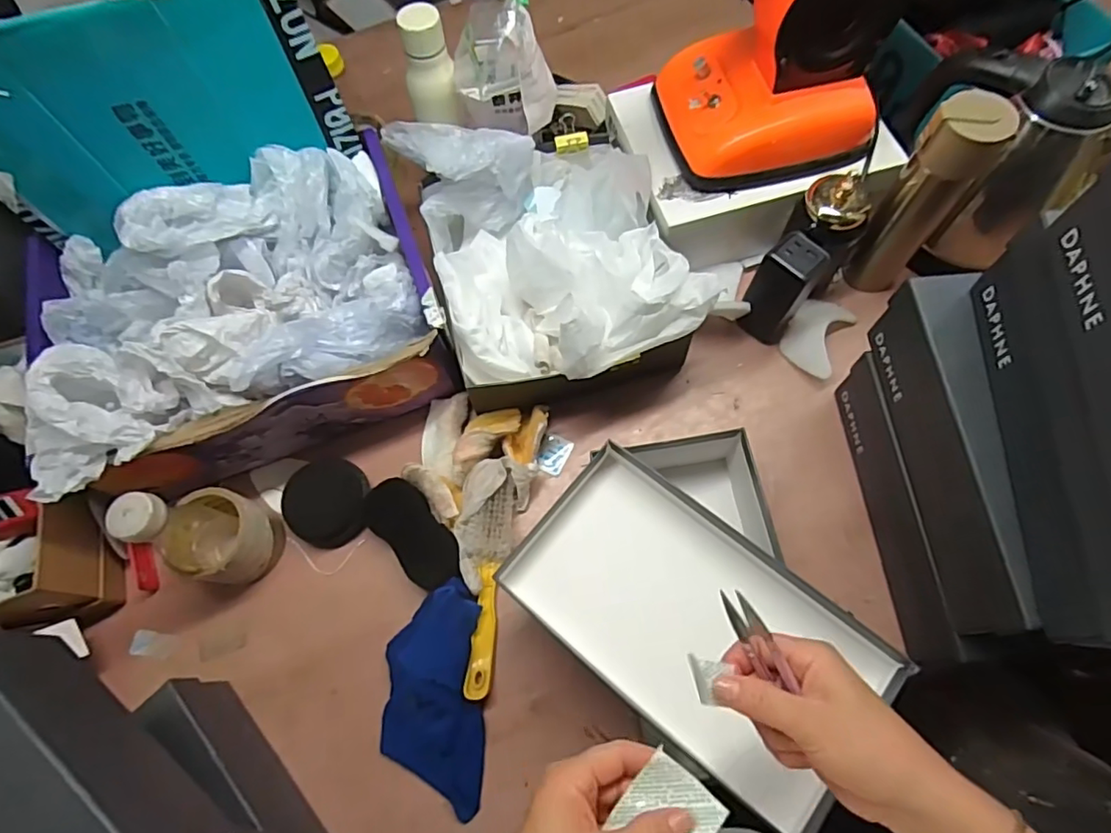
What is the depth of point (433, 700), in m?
0.56
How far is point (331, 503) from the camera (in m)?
0.64
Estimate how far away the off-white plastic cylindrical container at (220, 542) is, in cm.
60.8
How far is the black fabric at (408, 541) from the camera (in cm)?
62.7
